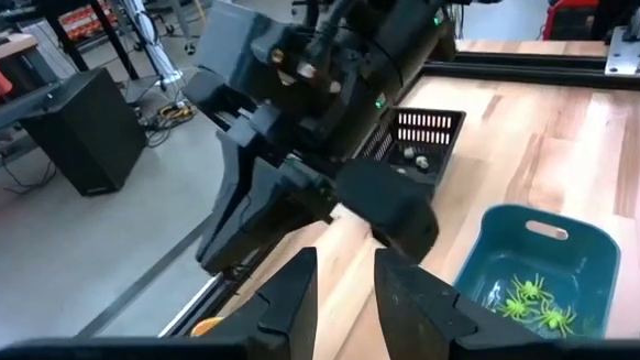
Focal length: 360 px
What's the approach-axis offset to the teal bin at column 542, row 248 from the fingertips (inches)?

~7.9in

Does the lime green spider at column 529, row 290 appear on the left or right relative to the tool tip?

right

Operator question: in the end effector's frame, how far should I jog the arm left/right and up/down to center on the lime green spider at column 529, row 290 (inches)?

right 7.3in, down 5.1in

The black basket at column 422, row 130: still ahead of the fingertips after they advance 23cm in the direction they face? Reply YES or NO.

YES

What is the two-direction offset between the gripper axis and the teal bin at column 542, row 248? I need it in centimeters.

right 20.3cm, down 9.9cm

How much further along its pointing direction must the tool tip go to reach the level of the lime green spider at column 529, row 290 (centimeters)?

~17.9cm

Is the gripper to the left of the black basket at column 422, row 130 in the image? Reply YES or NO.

YES

